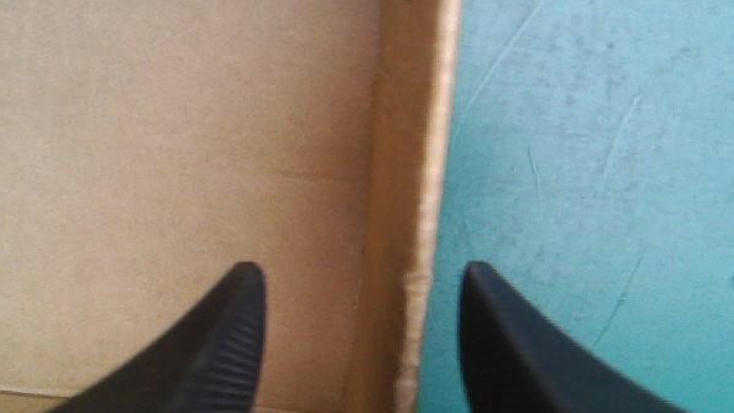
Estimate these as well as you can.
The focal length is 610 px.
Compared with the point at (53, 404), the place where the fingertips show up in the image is higher.
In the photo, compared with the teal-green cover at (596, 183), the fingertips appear lower.
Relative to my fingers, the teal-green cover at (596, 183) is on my right.
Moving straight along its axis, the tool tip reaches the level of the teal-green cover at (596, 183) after 8 cm.
